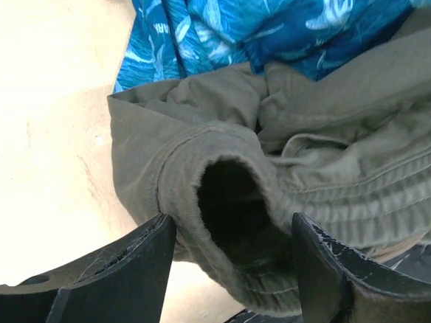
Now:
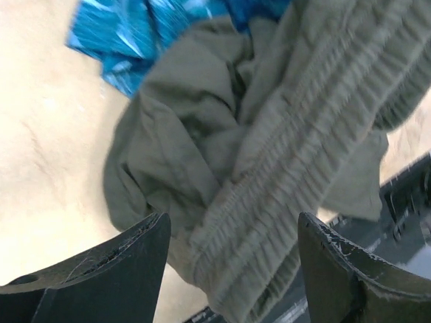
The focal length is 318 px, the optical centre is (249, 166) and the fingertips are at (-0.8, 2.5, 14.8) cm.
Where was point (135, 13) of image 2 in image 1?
[167, 66]
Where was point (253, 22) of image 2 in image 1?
[268, 66]
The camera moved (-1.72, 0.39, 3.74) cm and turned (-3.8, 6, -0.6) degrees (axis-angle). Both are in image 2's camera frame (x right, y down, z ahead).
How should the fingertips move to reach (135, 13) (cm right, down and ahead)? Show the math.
In image 1: (167, 66)
Lens distortion: small
Corrected for the turn = (167, 66) rotated by (3.8, -6, 0.6) degrees = (129, 37)
Parallax in y = 37 - 13 = 24 px
Pixels from centre = 37 - 166 = -129 px
Depth = (focal length × move down - pixels from centre × move ahead) / parallax = (318 × 0.39 - (-129) × 3.74) / 24 = (124.02 - (-482.46)) / 24 = 606.48 / 24 = 25.3 cm
Right of the camera ≈ -9.2 cm
Down from the camera ≈ -12.2 cm
From the fingertips = (right, down, depth) - fingertips = (-9.2, -12.2, 25.3) - (-0.8, 2.5, 14.8) = (-8.4, -14.7, 10.5) cm
Between the fingers? no
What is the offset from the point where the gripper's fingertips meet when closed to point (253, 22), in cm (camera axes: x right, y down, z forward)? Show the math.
In image 1: (268, 66)
Lens distortion: small, but the parallax is too slight for a reliable depth
Depth by eye ≈ 28.6 cm
Right of the camera = (x - centre x) × depth / focal length = (253 - 249) × 28.6 / 318 = 0.4 cm
Down from the camera = (y - centre y) × depth / focal length = (22 - 166) × 28.6 / 318 = -13.0 cm
From the fingertips = (right, down, depth) - fingertips = (0.4, -13.0, 28.6) - (-0.8, 2.5, 14.8) = (1.2, -15.5, 13.8) cm
Between the fingers? no
